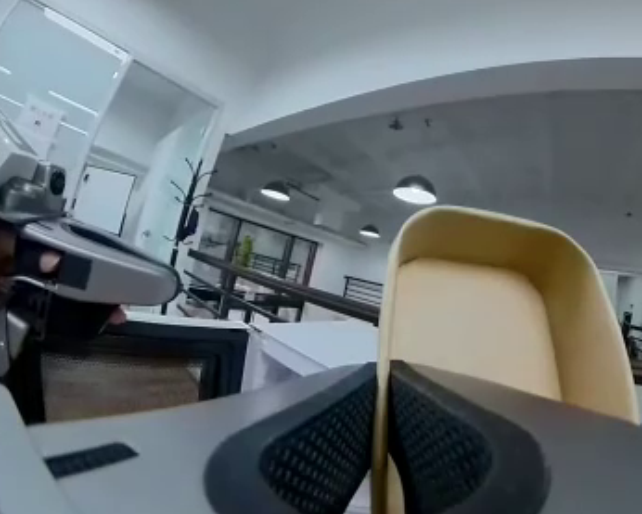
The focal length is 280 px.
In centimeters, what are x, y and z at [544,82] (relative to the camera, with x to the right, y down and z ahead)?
(97.2, -79.3, 85.6)

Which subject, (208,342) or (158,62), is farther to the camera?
(158,62)

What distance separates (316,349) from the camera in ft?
1.271

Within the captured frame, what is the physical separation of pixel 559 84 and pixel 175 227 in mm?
2895

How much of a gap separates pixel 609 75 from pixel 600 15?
31.7 centimetres

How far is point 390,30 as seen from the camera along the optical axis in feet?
4.787

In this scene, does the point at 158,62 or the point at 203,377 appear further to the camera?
the point at 158,62

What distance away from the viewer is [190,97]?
2.357 metres

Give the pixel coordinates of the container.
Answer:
(509, 305)

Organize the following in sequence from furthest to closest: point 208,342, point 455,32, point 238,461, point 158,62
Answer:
point 158,62, point 455,32, point 208,342, point 238,461

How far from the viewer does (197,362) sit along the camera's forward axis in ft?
1.286

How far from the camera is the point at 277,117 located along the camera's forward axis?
2093 mm

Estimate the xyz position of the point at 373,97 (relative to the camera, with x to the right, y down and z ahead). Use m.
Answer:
(0.277, -0.935, 1.468)

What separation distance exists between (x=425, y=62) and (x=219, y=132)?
2.034m

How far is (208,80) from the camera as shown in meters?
2.383

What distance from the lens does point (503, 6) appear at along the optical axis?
0.917 metres

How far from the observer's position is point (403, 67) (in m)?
1.302

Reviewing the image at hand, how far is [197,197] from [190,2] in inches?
72.83
